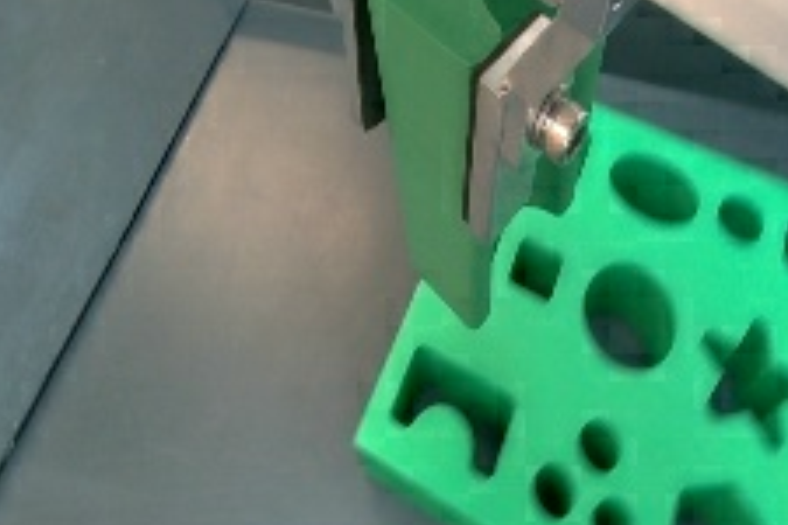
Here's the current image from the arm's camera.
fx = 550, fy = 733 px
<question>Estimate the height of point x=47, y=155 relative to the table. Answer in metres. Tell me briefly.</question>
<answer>Its height is 0.051 m.</answer>
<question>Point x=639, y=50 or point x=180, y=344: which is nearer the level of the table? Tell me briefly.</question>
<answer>It's point x=180, y=344.</answer>
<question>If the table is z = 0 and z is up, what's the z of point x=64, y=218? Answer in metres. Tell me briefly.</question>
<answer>It's 0.031 m up.</answer>
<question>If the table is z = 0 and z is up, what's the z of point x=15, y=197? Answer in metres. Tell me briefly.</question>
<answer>It's 0.053 m up.</answer>
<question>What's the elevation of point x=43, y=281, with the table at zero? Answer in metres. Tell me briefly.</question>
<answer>Its height is 0.026 m.</answer>
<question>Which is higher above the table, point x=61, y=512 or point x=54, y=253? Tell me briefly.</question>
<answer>Point x=54, y=253 is higher.</answer>
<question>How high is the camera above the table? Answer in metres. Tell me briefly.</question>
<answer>It's 0.343 m up.</answer>
